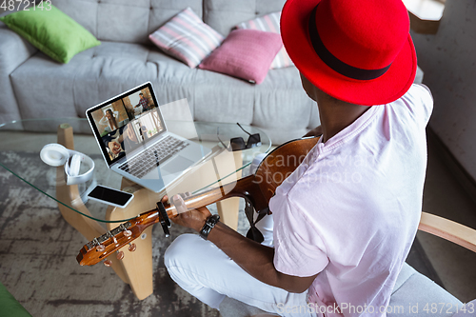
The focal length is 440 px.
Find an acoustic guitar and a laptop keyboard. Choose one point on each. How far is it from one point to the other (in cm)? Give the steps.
Acoustic guitar: pixel (238, 188), depth ≈ 124.0 cm
Laptop keyboard: pixel (153, 156), depth ≈ 131.4 cm
Difference across the image ≈ 27.1 cm
Depth difference = 131.4 - 124.0 = 7.4 cm
Total distance = √(difference across the image² + depth difference²) = √(27.1² + 7.4²) = 28.1 cm
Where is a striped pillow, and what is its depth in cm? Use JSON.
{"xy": [187, 38], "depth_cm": 200.0}
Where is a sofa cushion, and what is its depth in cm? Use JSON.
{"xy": [96, 79], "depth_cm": 184.1}
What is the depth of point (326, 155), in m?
0.899
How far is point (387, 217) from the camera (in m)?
0.874
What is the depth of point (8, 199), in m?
1.647
